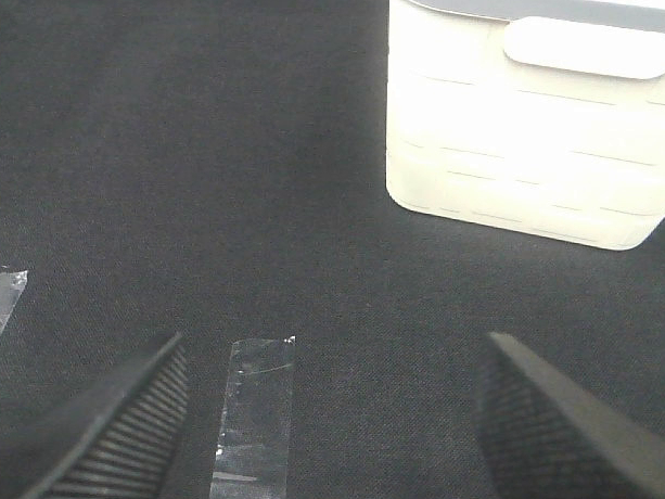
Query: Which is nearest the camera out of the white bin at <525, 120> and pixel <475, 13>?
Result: pixel <475, 13>
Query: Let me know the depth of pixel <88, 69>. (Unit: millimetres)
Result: roughly 540 mm
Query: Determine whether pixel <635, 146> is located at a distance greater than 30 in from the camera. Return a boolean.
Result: false
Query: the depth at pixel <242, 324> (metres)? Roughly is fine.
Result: roughly 0.38 m
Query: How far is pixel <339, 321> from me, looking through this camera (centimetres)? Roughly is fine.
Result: roughly 38 cm
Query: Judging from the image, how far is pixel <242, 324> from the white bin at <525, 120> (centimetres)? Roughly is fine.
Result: roughly 23 cm
